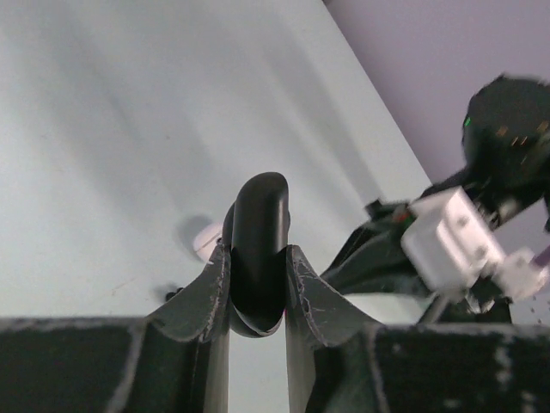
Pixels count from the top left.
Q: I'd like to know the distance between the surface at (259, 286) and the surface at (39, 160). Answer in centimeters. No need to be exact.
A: 36 cm
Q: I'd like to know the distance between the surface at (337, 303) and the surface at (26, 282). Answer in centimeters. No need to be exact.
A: 36 cm
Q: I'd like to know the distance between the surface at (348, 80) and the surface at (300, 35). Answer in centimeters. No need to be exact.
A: 14 cm
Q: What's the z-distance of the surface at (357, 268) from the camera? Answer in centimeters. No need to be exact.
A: 31 cm
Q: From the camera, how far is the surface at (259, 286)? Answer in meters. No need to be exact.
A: 0.13 m
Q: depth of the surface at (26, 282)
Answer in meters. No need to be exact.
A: 0.34 m
